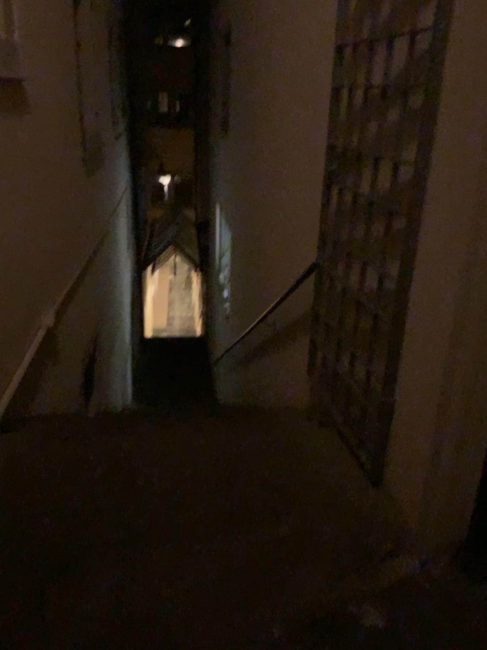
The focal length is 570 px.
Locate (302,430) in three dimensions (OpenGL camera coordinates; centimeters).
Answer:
(26, -47, -252)

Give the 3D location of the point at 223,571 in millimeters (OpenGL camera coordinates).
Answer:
(-63, -758, -1755)

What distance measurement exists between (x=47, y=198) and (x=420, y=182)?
2.99 meters

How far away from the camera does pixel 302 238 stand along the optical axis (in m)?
3.76

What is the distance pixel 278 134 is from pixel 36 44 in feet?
5.47

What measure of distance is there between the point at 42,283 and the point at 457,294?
10.0 feet

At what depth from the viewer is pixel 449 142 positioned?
1.51 meters

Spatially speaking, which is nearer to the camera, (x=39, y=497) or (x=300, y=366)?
(x=39, y=497)

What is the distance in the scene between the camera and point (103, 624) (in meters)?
1.57

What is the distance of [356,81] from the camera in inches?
86.0

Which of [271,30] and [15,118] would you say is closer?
[15,118]

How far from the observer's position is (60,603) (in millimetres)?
1628

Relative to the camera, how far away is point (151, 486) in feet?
6.94

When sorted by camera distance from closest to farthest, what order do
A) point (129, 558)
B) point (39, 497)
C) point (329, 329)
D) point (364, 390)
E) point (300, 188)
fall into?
point (129, 558)
point (39, 497)
point (364, 390)
point (329, 329)
point (300, 188)

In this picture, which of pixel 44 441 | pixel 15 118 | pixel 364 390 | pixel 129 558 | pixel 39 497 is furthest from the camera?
pixel 15 118

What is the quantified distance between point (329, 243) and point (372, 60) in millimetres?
770

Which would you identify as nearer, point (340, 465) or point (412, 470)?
point (412, 470)

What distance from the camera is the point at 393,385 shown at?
1923 mm

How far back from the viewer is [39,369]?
386cm

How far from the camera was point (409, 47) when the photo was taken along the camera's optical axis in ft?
5.69

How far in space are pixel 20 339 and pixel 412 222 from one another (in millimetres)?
2449

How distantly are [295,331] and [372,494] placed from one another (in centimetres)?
193

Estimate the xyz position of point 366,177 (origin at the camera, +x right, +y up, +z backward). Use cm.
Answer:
(46, 56, -213)
